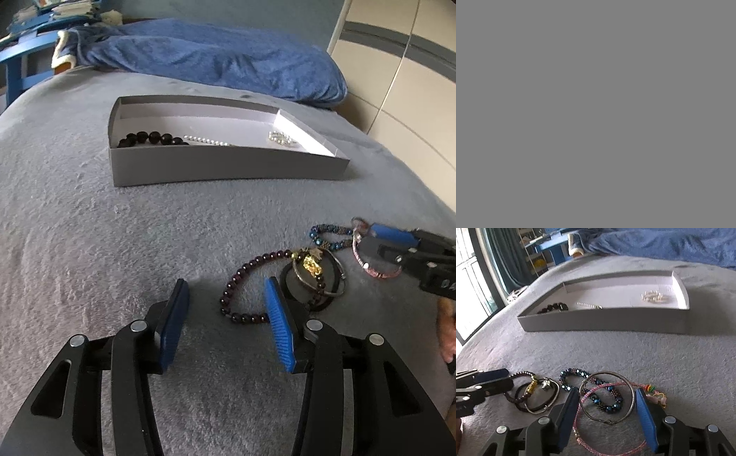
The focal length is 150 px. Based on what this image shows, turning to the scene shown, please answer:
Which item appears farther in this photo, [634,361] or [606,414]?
[634,361]

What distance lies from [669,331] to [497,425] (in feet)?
0.80

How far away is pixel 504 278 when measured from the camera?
1.55 metres

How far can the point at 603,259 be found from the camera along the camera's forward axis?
0.76m

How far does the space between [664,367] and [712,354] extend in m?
0.07

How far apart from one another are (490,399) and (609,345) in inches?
7.30

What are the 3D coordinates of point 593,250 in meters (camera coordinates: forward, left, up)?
(0.866, 0.025, 0.622)

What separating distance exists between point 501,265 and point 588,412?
2100 mm

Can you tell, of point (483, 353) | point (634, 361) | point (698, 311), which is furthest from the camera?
point (483, 353)

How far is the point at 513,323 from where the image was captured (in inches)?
13.55

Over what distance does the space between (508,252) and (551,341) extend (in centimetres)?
204.8

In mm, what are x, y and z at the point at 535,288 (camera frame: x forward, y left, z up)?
(542, 248, 219)

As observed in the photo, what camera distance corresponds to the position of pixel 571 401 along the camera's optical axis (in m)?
0.10

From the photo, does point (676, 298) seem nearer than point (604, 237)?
Yes

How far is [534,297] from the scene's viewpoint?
18.31 inches

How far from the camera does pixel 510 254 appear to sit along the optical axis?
1.48 metres

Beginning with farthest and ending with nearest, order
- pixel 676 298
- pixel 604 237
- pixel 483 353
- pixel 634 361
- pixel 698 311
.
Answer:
pixel 604 237
pixel 483 353
pixel 676 298
pixel 698 311
pixel 634 361

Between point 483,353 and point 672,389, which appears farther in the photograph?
point 483,353

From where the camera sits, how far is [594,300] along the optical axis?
1.002 feet

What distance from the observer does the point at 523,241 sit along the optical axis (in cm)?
157.9

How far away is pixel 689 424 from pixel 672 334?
0.12m

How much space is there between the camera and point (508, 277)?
1.58 m

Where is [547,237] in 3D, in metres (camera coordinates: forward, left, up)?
(1.285, 0.555, 1.168)
